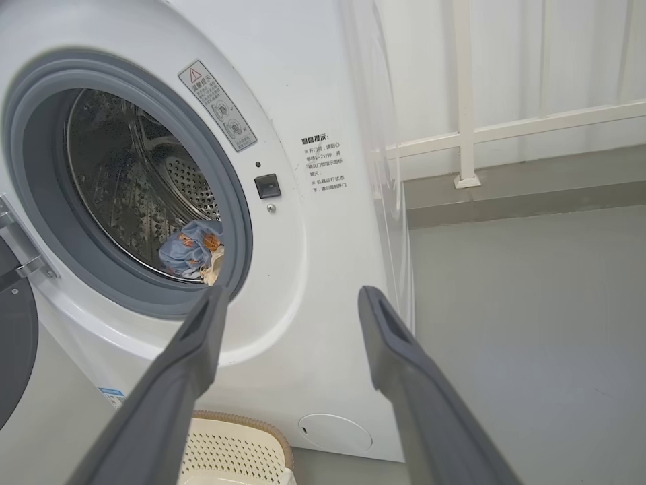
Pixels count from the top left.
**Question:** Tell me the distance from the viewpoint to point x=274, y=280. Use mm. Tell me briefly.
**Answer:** Looking through the camera, point x=274, y=280 is about 351 millimeters away.

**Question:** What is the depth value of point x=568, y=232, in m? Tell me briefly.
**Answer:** The estimated depth of point x=568, y=232 from the camera is 0.897 meters.

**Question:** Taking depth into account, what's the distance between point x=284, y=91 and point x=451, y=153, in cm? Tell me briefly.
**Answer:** The distance from point x=284, y=91 to point x=451, y=153 is 96.5 centimeters.

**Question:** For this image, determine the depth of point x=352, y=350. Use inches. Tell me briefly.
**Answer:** Point x=352, y=350 is at a depth of 14.0 inches.

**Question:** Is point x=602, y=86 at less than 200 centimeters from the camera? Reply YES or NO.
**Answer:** YES

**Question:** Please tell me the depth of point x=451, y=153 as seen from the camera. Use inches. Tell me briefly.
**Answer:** Point x=451, y=153 has a depth from the camera of 42.7 inches.

